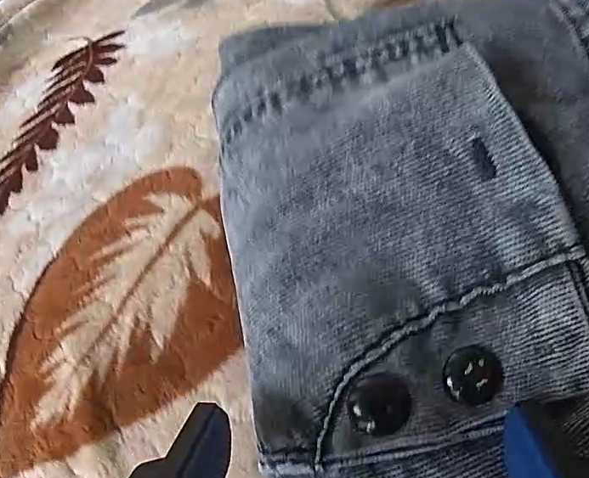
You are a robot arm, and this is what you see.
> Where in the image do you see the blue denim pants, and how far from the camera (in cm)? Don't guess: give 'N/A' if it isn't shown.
409,222, 13.1 cm
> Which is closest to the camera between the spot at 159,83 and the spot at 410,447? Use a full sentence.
Between the spot at 159,83 and the spot at 410,447, the lens is nearest to the spot at 410,447.
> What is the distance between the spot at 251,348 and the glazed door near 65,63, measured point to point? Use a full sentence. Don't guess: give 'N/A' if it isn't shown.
N/A
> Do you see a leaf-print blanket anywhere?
Yes.
